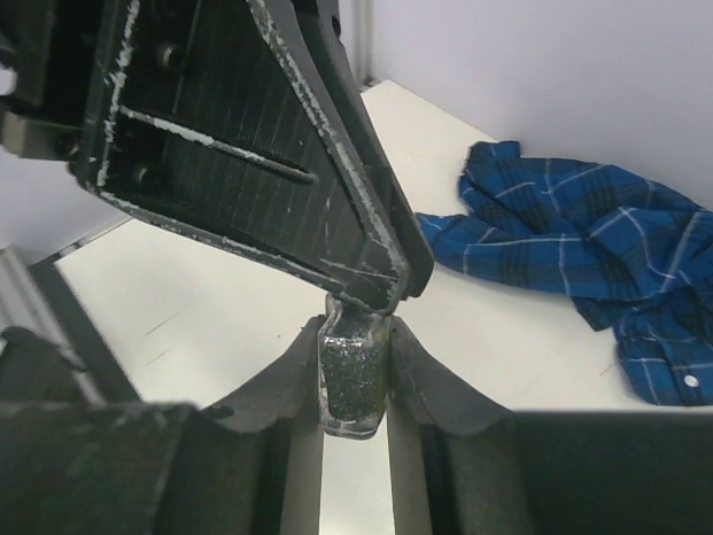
Say how far the surface at [482, 293] is from the surface at [683, 161]. Answer in a sentence. -> They're about 31.6 cm apart.
ok so the surface at [482, 293] and the surface at [144, 129], which one is further away from the camera in this shot
Answer in a sentence. -> The surface at [482, 293] is more distant.
Identify whichever of the surface at [303, 410] and the surface at [522, 324] lies farther from the camera. Answer in a sentence. -> The surface at [522, 324] lies farther out.
Could you estimate how far the surface at [342, 477] is from the camera? Answer in a sentence. -> It's roughly 48.1 cm from the lens.
What depth would a depth sensor at the camera report for the surface at [358, 134]? Tell me briefly. -> Roughly 10.6 cm.
depth of the surface at [683, 161]
Answer in a sentence. -> I'd say 58.7 cm.
In three-dimensional space, how far apart are the surface at [303, 410] and the surface at [342, 477]? Tell me briefly. -> Straight line: 44.5 cm.
